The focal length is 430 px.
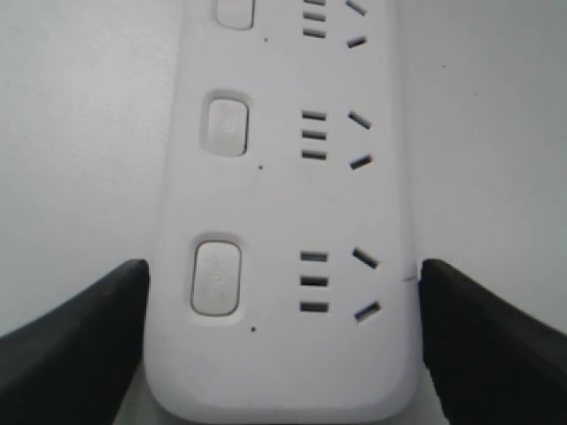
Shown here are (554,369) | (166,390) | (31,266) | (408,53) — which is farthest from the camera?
(408,53)

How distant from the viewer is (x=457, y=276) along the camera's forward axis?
0.11 m

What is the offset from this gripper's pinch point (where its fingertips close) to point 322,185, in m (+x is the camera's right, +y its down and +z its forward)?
(0.010, -0.034, 0.002)

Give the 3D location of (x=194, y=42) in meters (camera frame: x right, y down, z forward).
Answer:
(-0.026, -0.044, 0.128)

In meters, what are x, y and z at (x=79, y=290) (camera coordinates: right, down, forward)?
(-0.057, 0.027, 0.123)

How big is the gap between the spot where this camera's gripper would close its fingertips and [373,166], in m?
0.05

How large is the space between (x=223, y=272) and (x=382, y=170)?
2.13 inches

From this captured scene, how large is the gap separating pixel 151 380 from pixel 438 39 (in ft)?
0.54

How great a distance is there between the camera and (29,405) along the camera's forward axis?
0.214 ft

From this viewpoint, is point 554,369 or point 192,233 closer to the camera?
point 554,369

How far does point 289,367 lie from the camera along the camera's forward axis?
0.10m

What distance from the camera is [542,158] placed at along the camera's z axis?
0.571ft

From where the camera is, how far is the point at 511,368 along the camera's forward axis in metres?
0.08

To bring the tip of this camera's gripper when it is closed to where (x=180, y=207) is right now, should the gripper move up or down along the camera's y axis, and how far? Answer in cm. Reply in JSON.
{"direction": "up", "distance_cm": 2.8}

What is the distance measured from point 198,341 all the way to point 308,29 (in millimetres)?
96

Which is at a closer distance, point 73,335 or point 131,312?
point 73,335

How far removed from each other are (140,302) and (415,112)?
0.12m

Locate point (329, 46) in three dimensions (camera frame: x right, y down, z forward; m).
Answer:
(0.015, -0.046, 0.136)

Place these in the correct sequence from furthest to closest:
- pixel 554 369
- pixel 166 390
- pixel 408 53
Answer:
pixel 408 53, pixel 166 390, pixel 554 369

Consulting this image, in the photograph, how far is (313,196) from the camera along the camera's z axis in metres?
0.12

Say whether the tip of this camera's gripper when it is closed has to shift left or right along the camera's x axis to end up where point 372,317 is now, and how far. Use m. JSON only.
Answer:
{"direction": "right", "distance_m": 0.022}

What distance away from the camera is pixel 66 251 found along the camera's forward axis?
125mm

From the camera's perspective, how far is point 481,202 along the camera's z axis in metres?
0.16

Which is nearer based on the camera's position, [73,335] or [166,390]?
[73,335]

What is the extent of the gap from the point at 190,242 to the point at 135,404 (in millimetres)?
47

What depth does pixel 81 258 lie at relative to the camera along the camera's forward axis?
4.94 inches
